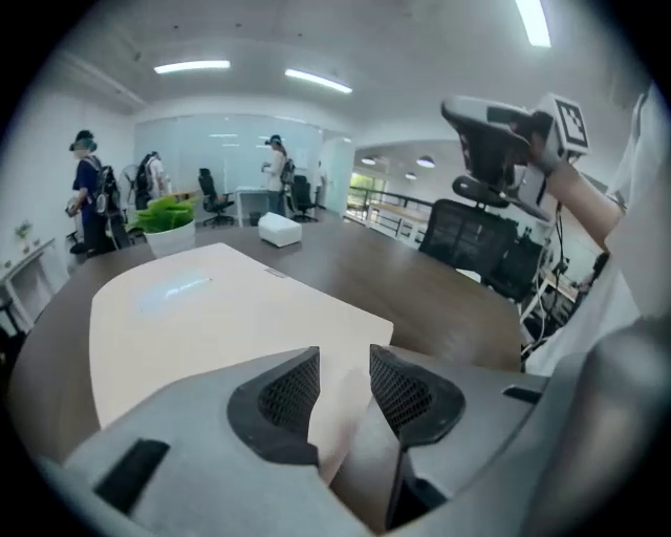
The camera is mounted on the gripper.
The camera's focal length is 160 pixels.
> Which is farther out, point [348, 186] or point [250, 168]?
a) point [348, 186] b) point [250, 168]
a
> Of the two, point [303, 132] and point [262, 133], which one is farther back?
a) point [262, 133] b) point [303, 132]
b
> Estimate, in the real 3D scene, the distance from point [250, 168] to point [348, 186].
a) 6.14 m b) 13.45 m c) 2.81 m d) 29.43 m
c
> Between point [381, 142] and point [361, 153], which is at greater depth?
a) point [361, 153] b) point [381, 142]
a
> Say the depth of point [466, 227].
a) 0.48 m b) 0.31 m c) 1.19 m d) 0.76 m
d
